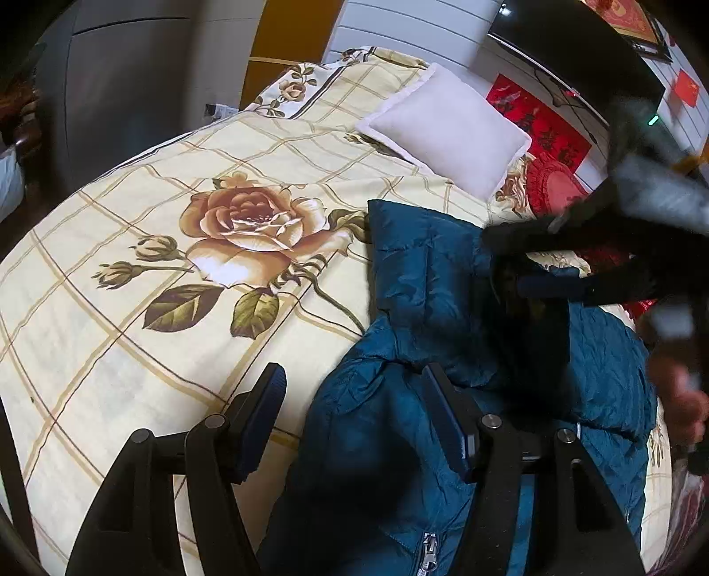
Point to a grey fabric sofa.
There isn't a grey fabric sofa in this view.
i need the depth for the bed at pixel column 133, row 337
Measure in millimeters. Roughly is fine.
The z-distance from the camera to the bed at pixel column 133, row 337 is 150 mm.
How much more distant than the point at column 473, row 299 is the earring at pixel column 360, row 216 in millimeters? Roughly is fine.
There isn't an earring in this view.
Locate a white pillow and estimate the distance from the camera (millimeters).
column 447, row 132, 550 mm
